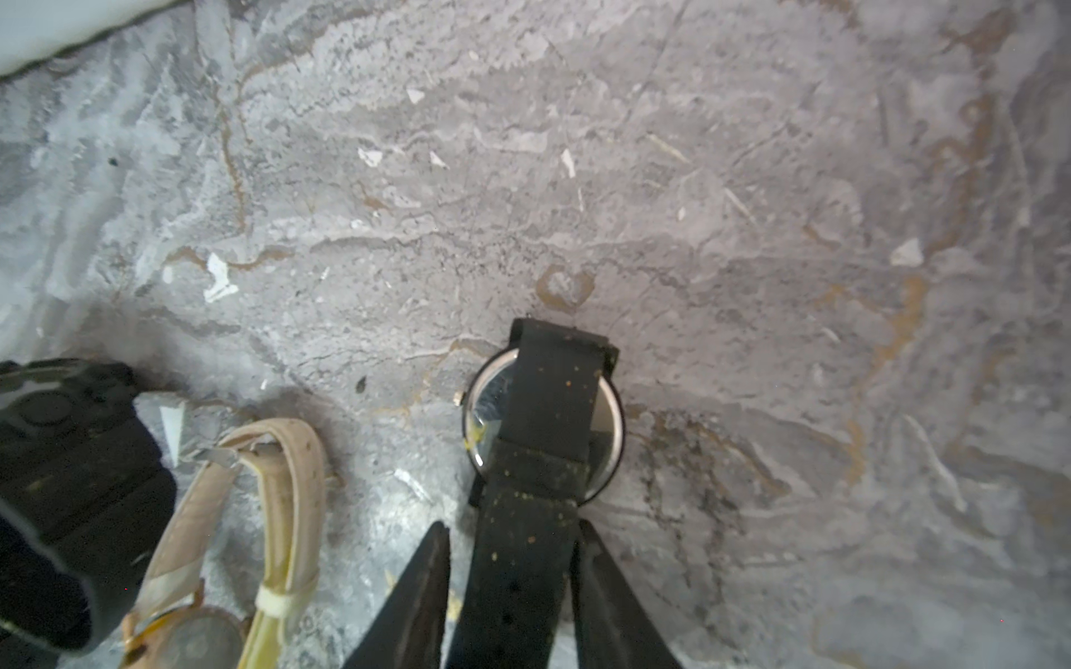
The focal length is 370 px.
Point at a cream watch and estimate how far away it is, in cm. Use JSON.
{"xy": [195, 637], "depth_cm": 11.0}
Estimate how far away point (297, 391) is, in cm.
11.5
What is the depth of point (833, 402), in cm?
8.8
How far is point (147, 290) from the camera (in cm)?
12.3
